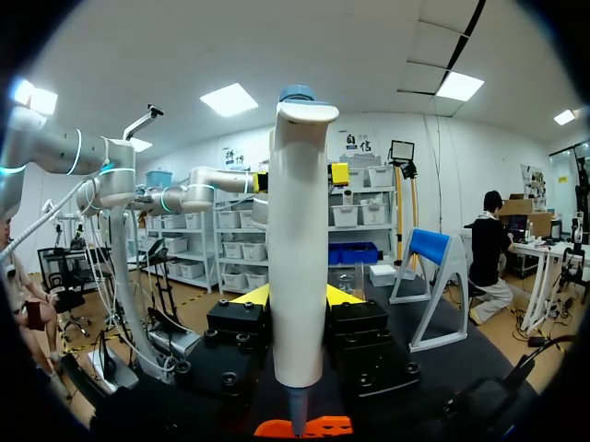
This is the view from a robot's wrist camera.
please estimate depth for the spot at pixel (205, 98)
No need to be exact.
1.9 m

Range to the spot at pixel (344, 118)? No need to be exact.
2.6 m

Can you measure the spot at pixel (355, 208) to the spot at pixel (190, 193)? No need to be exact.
1.7 m

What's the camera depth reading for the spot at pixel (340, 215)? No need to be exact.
2.1 m

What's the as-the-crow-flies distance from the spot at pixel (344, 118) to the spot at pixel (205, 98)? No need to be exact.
2.0 m

